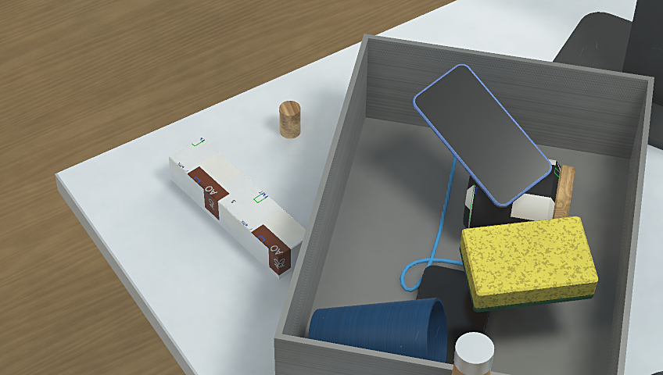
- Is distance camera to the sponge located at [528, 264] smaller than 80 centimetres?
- no
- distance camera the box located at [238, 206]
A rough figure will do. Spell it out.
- one hundred fifty-two centimetres
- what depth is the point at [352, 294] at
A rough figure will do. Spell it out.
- one hundred forty-nine centimetres
